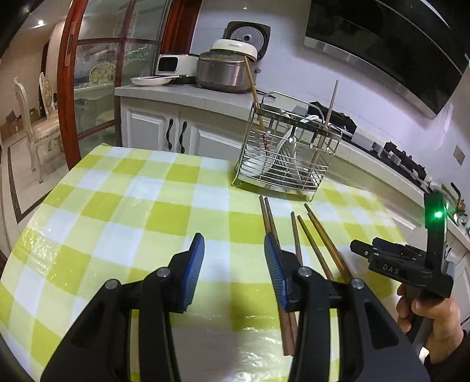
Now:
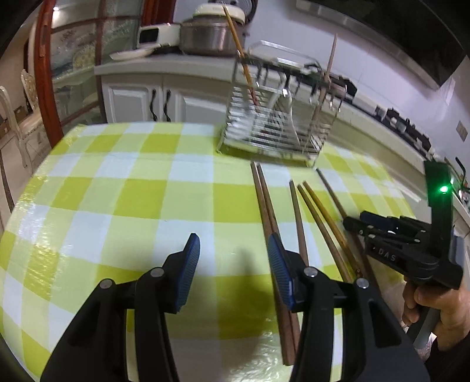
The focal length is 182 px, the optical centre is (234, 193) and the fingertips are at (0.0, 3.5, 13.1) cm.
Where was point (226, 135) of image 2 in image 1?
[241, 172]
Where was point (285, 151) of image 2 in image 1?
[289, 187]
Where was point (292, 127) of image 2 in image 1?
[295, 168]
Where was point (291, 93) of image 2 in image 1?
[296, 139]
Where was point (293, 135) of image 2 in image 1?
[296, 174]
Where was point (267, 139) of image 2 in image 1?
[274, 177]
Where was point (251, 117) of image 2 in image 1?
[262, 158]
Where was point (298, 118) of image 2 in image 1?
[301, 158]
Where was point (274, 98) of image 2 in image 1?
[282, 142]
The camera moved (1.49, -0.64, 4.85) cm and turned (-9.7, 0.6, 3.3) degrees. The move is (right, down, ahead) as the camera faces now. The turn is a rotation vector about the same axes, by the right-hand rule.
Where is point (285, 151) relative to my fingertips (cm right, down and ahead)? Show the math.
Same point in image 1: (289, 187)
Lens distortion: small
With the camera's turn undone = (289, 187) rotated by (9.7, -0.6, -3.3) degrees = (287, 153)
Parallax in x = 287 - 285 = 2 px, too small to triangulate
Depth by eye: about 25.0 cm
Right of the camera: about 7.4 cm
Down from the camera: about -6.1 cm
Offset = (right, down, depth) - fingertips = (7.4, -6.1, 25.0) - (0.0, 3.5, 13.1) = (7.4, -9.6, 11.9) cm
Between the fingers? no
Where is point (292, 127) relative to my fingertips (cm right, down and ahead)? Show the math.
Same point in image 1: (295, 168)
Lens distortion: small
With the camera's turn undone = (295, 168) rotated by (9.7, -0.6, -3.3) degrees = (293, 132)
Parallax in y = 132 - 127 = 5 px, too small to triangulate
Depth by eye: about 22.6 cm
Right of the camera: about 7.9 cm
Down from the camera: about -8.9 cm
Offset = (right, down, depth) - fingertips = (7.9, -8.9, 22.6) - (0.0, 3.5, 13.1) = (7.9, -12.4, 9.5) cm
Between the fingers? no
